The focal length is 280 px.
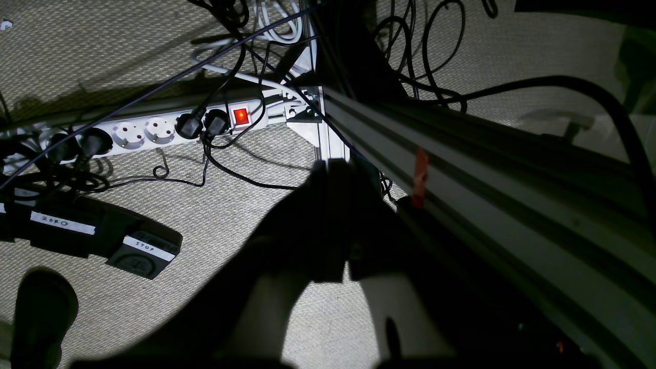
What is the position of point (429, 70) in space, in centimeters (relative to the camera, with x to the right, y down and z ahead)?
(20.2, -24.7, 58.4)

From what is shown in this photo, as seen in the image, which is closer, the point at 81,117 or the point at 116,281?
the point at 81,117

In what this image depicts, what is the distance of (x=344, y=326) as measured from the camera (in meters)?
0.91

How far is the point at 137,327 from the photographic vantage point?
2.362 feet

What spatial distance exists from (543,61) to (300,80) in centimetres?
58.2

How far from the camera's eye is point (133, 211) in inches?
22.90

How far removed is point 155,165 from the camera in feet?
1.80

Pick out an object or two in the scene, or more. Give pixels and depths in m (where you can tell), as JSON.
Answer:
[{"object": "white power strip", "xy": [154, 127], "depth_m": 0.455}, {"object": "aluminium frame rail", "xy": [460, 169]}, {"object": "black pedal labelled stop", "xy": [146, 250], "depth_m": 0.593}]

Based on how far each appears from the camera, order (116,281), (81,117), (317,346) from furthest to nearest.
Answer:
(317,346), (116,281), (81,117)

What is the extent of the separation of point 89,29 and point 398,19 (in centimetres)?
51.9

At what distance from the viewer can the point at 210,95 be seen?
0.46 metres

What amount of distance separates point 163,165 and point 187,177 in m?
0.05

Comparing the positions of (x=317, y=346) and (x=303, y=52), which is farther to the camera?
(x=317, y=346)

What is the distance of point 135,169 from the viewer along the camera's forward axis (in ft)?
1.78

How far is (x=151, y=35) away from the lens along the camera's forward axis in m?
0.45

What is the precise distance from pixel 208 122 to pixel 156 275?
40.2 centimetres

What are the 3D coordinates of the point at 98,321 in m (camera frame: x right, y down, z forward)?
(-0.582, 0.332, 0.681)

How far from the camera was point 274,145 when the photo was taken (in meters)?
0.59
